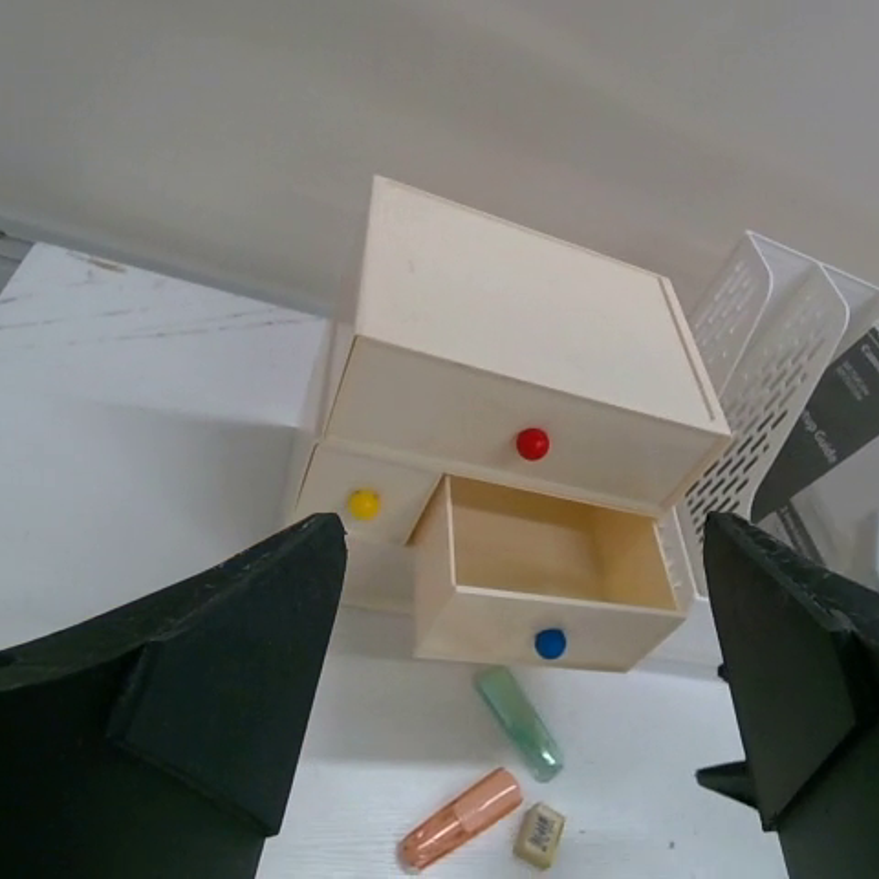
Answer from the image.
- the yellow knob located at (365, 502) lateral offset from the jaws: 10 cm left
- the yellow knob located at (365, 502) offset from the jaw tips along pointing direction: 16 cm
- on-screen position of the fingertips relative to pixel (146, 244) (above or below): below
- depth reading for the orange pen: 46 cm
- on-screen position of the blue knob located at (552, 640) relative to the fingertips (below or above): below
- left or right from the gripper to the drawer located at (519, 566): left
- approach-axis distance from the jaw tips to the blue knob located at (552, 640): 10 cm
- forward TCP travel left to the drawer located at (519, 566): 17 cm
